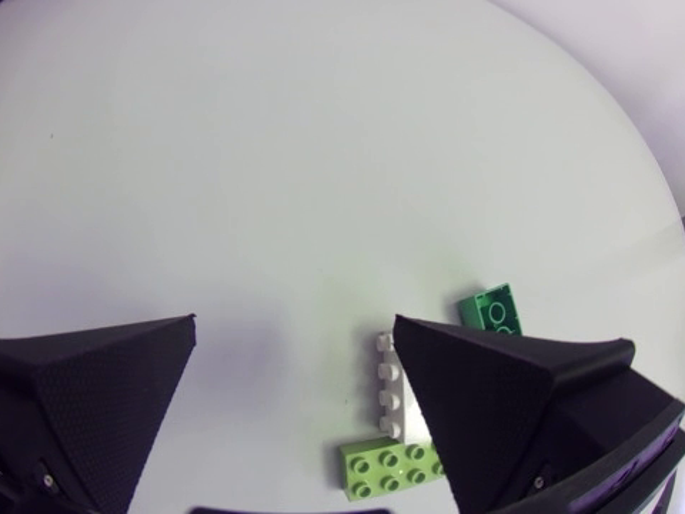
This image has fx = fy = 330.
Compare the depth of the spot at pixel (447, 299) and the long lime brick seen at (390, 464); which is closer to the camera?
The long lime brick seen at (390, 464).
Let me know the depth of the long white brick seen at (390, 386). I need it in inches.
Around 7 inches.
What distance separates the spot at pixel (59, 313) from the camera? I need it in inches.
Around 6 inches.
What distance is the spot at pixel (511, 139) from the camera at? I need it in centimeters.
Around 26 centimeters.
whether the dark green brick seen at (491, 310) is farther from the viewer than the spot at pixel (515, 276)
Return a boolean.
False
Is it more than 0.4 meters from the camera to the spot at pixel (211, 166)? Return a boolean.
False
